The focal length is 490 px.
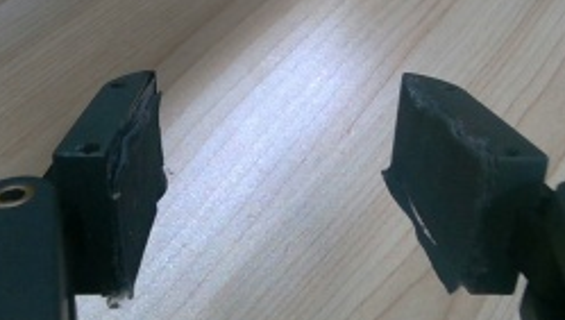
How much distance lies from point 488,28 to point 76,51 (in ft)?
0.566

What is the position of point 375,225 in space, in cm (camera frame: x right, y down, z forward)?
(3.1, 2.2, 17.1)

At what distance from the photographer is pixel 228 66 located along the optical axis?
0.638 ft

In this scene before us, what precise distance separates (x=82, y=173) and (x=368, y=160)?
0.122 metres

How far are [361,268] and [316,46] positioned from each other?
9.0 cm

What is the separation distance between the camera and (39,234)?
6.6 centimetres

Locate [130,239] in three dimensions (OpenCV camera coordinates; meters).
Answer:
(-0.027, 0.014, 0.088)

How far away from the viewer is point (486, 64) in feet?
0.660

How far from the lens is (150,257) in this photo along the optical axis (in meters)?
0.162

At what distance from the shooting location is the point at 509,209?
0.271ft

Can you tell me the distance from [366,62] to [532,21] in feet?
0.249

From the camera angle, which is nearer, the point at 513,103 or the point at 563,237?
the point at 563,237

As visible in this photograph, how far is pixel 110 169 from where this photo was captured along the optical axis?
0.078 metres

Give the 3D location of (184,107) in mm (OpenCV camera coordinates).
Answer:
(-37, -20, 186)

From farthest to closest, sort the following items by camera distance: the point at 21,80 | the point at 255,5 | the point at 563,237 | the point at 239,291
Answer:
the point at 255,5
the point at 21,80
the point at 239,291
the point at 563,237

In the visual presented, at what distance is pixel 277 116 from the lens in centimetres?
18.6

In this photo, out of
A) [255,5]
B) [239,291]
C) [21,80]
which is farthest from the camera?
[255,5]

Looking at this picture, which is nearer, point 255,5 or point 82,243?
point 82,243

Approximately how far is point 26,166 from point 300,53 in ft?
0.371

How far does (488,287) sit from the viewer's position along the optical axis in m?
0.089

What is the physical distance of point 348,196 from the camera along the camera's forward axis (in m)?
0.174

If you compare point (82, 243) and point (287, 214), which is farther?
point (287, 214)
